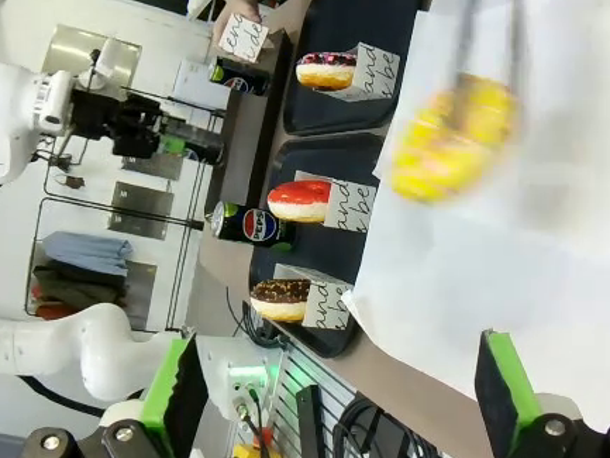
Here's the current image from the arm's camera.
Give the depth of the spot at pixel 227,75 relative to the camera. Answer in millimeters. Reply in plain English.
The z-distance from the camera to the spot at pixel 227,75 is 912 millimeters.
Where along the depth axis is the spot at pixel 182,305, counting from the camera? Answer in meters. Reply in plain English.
The spot at pixel 182,305 lies at roughly 4.622 meters from the camera.
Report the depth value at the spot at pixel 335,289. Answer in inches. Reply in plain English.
From where the picture was taken, the spot at pixel 335,289 is about 22.5 inches away.
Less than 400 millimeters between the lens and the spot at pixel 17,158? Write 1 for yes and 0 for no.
0
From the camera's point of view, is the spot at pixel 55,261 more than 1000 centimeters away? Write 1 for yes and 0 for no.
0
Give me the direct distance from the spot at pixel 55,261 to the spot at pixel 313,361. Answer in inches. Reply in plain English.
Taking depth into account, the spot at pixel 55,261 and the spot at pixel 313,361 are 154.4 inches apart.
